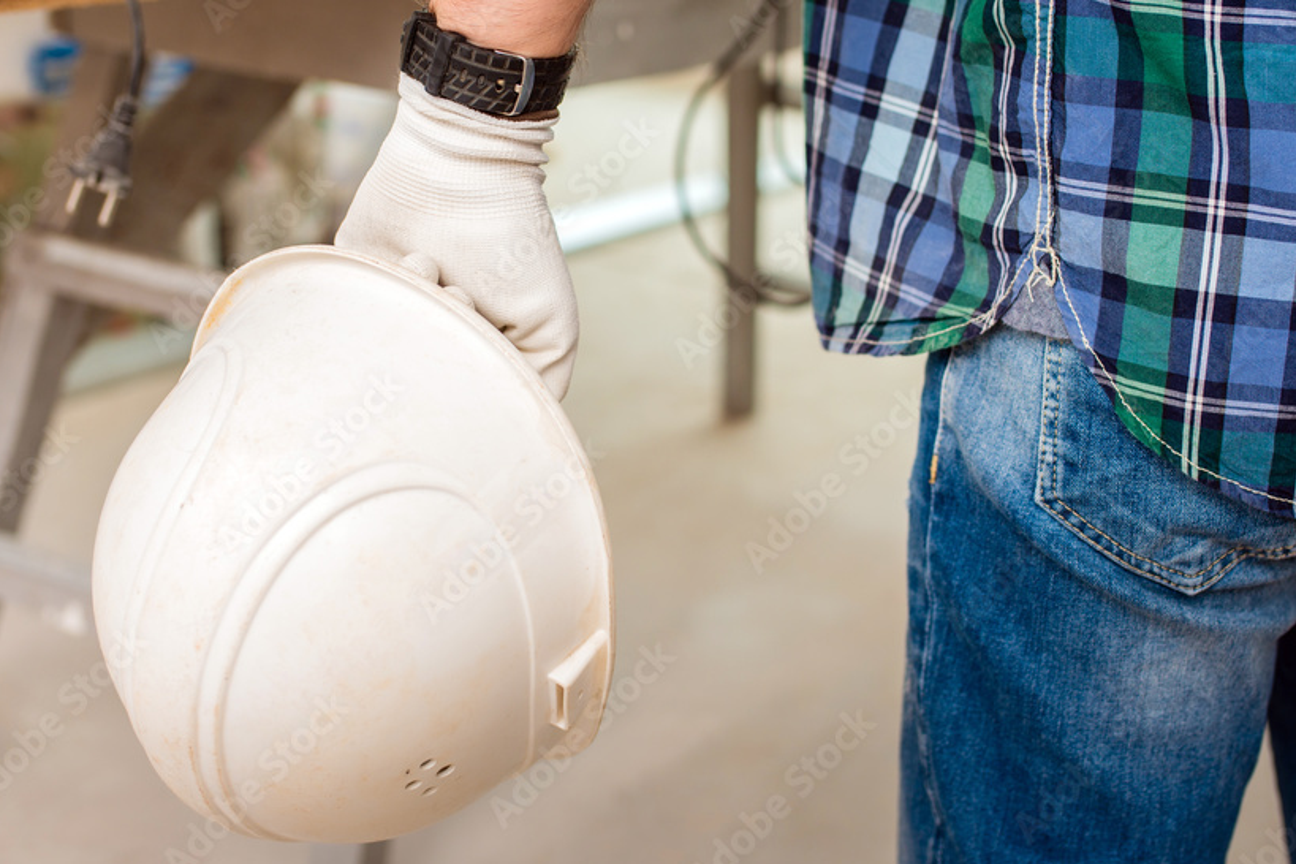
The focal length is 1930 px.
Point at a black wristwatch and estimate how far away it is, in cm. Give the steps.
Pixel: (481, 72)
Edge pixels: (401, 48), (564, 95)
Size in the image = sqrt((564 - 401)**2 + (95 - 48)**2) = 170 px
Real size ~ 6.4 cm
Depth = focal length * real size / size in the image = 1930 * 6.4 / 170 = 72.7 cm
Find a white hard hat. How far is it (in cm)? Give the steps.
Pixel: (353, 560)
Edge pixels: (348, 252), (353, 841)
Size in the image = sqrt((353 - 348)**2 + (841 - 252)**2) = 589 px
Real size ~ 21.2 cm
Depth = focal length * real size / size in the image = 1930 * 21.2 / 589 = 69.5 cm
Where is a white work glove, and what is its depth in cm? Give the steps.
Pixel: (473, 222)
Edge pixels: (401, 76), (568, 386)
Size in the image = sqrt((568 - 401)**2 + (386 - 76)**2) = 352 px
Real size ~ 13.9 cm
Depth = focal length * real size / size in the image = 1930 * 13.9 / 352 = 76.2 cm
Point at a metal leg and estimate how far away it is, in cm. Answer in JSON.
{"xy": [57, 336], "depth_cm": 128.7}
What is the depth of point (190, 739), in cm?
69.7
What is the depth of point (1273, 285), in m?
0.66
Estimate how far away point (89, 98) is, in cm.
125.0
